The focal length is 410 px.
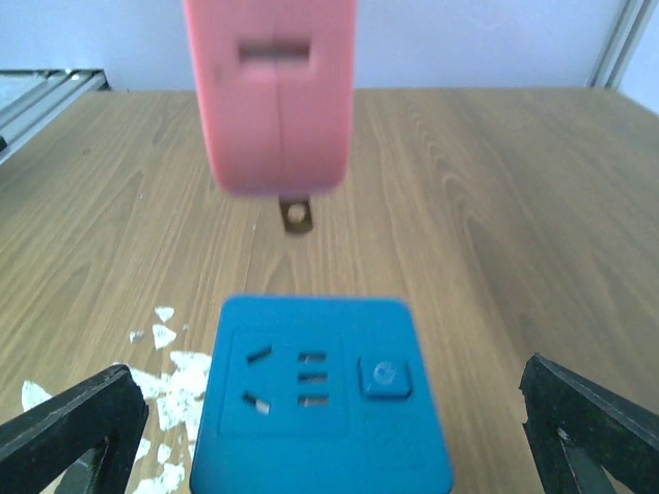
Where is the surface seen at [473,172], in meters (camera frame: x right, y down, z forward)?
(0.132, -0.068, 0.370)

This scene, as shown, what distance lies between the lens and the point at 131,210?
321 mm

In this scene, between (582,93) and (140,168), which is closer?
(140,168)

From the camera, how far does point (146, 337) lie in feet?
0.74

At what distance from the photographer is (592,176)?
367mm

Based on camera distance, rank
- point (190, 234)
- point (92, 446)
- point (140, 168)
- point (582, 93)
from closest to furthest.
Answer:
point (92, 446) → point (190, 234) → point (140, 168) → point (582, 93)

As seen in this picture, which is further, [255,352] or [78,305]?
[78,305]

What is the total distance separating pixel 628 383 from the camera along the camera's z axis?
0.681 ft

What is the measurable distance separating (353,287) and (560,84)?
54.6cm

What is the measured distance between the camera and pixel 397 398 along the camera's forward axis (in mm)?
104

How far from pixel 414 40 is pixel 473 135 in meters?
0.21

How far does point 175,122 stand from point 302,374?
415mm

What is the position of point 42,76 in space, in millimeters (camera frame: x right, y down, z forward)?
(-396, -235, 555)

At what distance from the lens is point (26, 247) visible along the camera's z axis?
0.28 m

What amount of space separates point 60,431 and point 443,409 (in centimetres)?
17.0

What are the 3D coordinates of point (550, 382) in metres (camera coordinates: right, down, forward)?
(0.045, 0.028, 0.082)

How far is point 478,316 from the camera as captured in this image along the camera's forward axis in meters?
0.24

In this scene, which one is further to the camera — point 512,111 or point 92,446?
point 512,111

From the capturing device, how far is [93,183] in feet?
1.15

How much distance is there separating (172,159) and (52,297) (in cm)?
17.8

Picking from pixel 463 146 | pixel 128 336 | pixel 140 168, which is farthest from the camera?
pixel 463 146

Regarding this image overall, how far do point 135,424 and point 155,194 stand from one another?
0.28 meters

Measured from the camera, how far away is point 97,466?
82 mm
